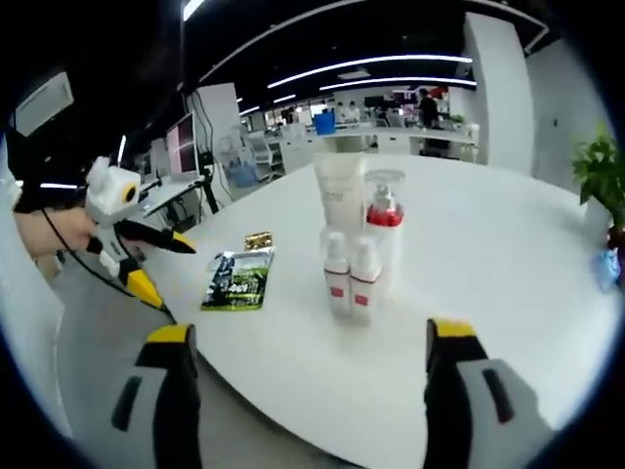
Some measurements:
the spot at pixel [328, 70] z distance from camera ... 4.12 meters
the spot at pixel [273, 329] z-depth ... 0.25 meters
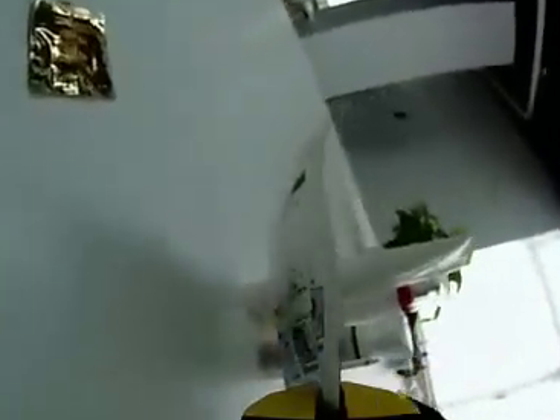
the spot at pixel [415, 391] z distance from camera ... 1.46 meters
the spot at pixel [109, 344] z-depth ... 0.12 meters
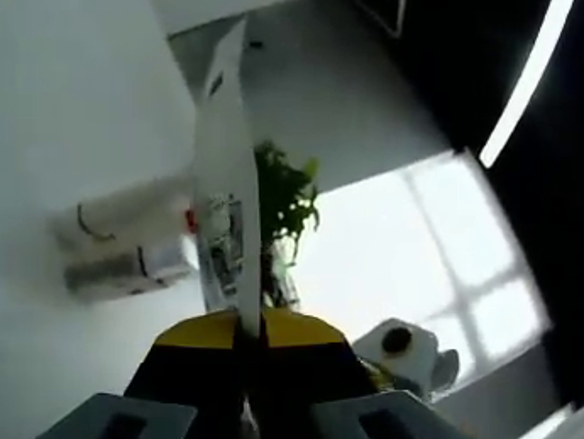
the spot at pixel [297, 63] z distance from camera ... 3.11 meters
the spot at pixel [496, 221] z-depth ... 2.52 meters
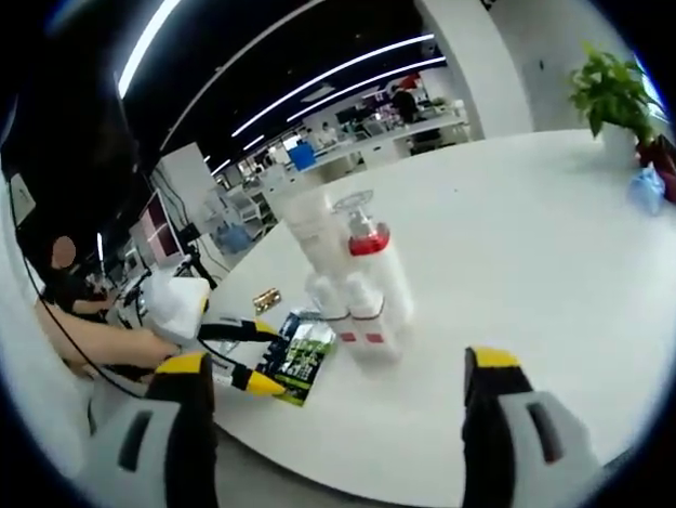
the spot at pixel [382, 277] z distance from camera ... 0.21 meters
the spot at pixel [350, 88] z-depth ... 4.61 meters
